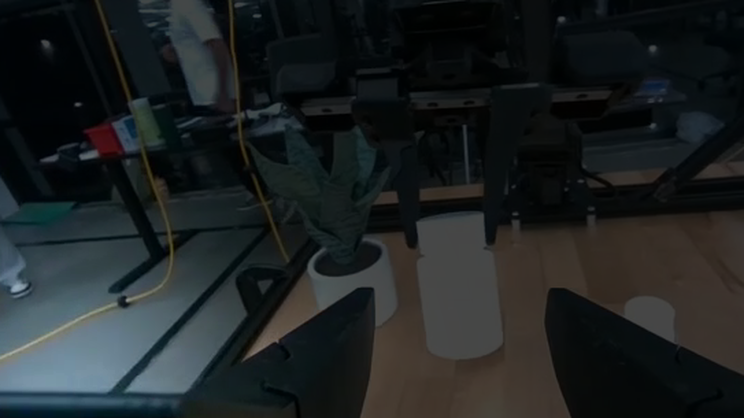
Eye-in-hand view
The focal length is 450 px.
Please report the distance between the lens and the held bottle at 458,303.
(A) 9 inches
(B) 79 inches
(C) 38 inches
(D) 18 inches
(A)
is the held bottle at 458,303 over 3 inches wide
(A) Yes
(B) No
(B)
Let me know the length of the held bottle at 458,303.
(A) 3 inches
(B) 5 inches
(A)
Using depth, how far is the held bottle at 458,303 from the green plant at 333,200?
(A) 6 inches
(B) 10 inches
(B)
